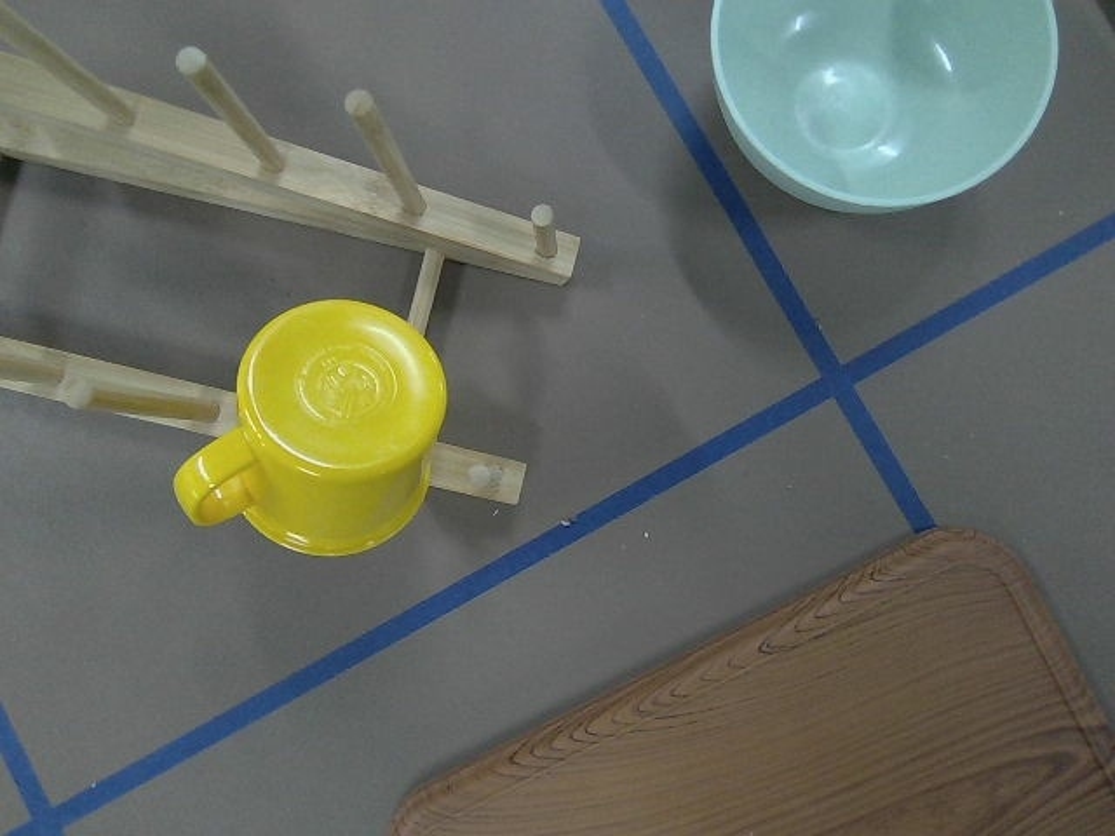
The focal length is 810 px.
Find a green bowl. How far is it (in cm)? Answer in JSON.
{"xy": [868, 105], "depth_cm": 36.1}
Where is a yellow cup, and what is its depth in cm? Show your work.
Position in the image: (323, 465)
Opposite edges: (238, 402), (428, 453)
Span in pixels = sqrt((428 - 238)**2 + (453 - 402)**2) = 197 px
Real span ~ 6.0 cm
Distance = focal length * real span / span in pixels = 810 * 6.0 / 197 = 24.7 cm
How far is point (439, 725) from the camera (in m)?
0.35
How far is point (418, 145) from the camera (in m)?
0.37
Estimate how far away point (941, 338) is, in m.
0.36
